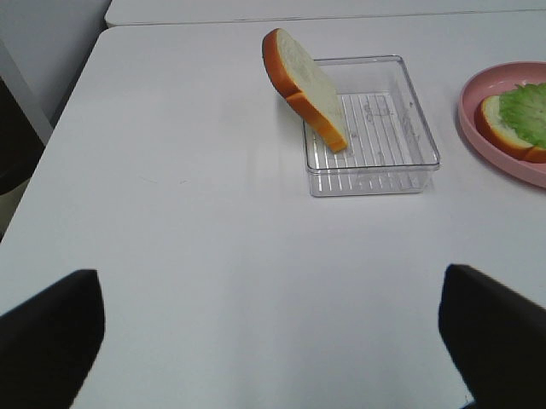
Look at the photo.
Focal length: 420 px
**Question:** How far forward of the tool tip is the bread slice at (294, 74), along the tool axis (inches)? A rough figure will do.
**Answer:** 14 in ahead.

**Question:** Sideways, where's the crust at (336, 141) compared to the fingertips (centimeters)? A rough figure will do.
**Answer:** That's 8 cm to the right.

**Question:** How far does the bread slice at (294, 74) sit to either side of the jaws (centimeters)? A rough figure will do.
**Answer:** Estimate: 3 cm to the right.

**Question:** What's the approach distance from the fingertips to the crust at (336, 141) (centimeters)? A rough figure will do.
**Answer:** Close to 36 cm.

